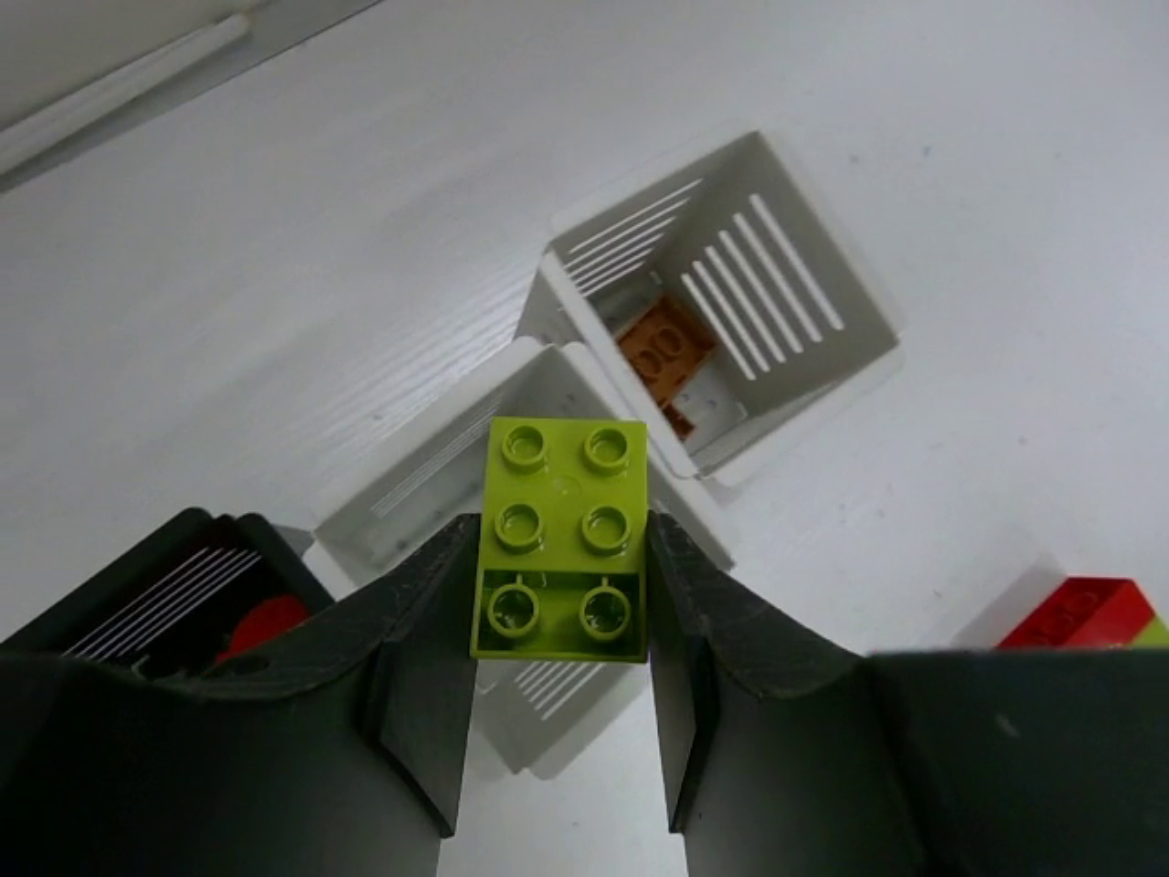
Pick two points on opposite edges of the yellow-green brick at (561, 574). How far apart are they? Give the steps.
Physical size ≈ 4.6 cm
Edges: (558, 659), (567, 418)
Apparent size = √((567 − 558)² + (659 − 418)²) = 241 px
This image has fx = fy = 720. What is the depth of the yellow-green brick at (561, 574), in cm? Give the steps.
Depth = focal length × physical size / apparent size = 720 × 4.6 / 241 = 13.7 cm
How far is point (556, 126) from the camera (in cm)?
30.8
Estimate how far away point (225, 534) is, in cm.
16.7
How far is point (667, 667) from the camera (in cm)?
9.9
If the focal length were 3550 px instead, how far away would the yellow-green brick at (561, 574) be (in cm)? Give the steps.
Depth = focal length × physical size / apparent size = 3550 × 4.6 / 241 = 67.8 cm
